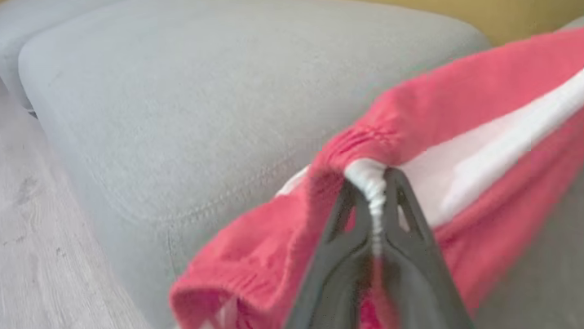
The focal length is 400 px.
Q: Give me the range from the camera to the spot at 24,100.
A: About 1.351m.
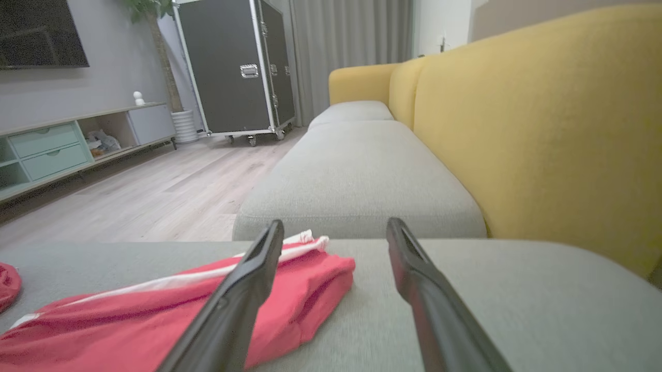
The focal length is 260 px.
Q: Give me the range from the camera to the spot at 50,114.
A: About 1.835m.
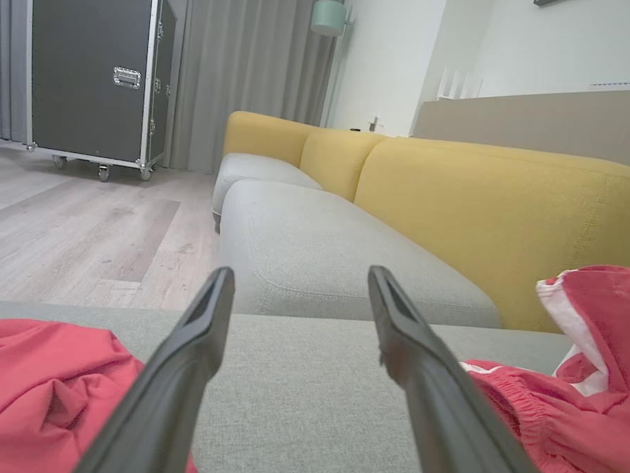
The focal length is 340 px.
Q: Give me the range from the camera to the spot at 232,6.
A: About 3.052m.
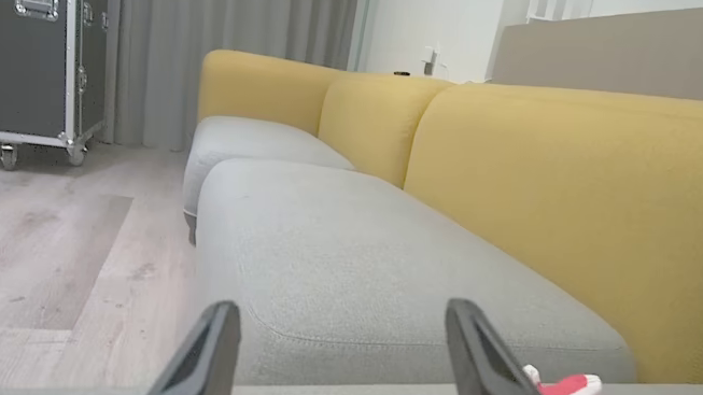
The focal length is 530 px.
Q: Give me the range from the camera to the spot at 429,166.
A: About 1.540m.
